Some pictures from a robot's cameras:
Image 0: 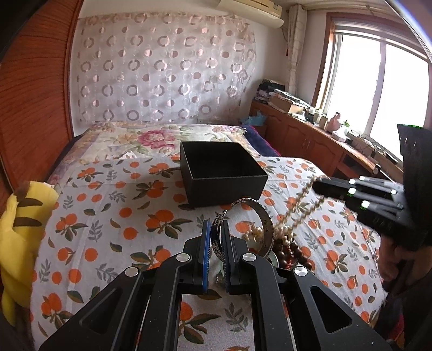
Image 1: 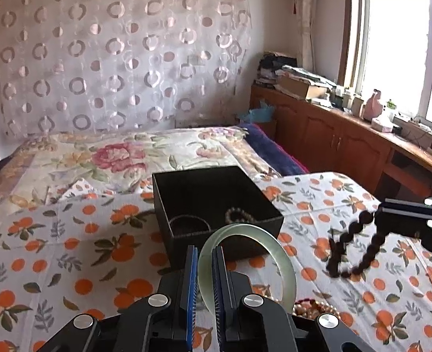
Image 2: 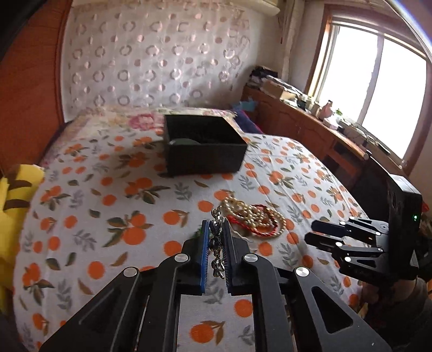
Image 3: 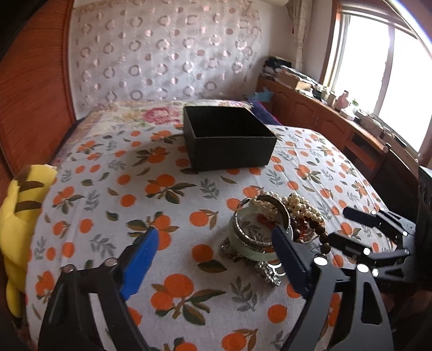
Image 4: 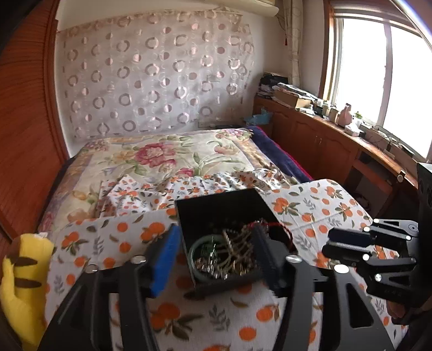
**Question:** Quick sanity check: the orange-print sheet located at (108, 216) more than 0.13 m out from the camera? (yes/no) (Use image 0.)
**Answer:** Yes.

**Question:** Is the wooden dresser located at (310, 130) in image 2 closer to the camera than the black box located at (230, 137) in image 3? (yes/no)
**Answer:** No.

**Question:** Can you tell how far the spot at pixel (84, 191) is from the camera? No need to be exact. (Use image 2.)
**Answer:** 0.19 m.

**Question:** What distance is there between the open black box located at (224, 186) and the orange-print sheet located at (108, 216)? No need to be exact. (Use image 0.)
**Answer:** 0.19 m.

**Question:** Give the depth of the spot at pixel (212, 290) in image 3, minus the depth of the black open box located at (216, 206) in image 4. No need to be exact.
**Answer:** -0.12 m.

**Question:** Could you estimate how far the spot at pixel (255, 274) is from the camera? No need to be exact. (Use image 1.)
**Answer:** 0.25 m.

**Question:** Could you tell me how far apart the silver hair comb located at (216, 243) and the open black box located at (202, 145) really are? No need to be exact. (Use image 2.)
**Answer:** 0.15 m.

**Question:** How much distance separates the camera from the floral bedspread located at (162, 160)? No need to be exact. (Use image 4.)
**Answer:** 0.96 m.

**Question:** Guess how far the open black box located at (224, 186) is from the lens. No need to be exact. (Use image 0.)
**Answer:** 0.25 m.

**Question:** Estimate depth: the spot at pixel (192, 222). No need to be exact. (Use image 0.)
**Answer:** 0.24 m.

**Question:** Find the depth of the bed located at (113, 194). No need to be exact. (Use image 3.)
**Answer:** 0.19 m.

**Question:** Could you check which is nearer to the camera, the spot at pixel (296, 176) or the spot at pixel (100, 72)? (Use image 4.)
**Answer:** The spot at pixel (296, 176).

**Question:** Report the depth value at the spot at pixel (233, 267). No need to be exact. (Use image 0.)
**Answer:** 0.07 m.

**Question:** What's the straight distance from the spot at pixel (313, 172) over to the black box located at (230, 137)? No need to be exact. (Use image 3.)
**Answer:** 0.19 m.

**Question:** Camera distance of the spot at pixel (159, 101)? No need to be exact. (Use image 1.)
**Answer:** 2.03 m.

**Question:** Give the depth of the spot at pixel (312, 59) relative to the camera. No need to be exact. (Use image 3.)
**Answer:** 1.37 m.

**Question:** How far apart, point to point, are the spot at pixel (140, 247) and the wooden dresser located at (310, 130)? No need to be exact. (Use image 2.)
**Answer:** 1.56 m.

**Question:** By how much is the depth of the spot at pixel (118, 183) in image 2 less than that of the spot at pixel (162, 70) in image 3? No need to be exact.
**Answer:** 1.33 m.

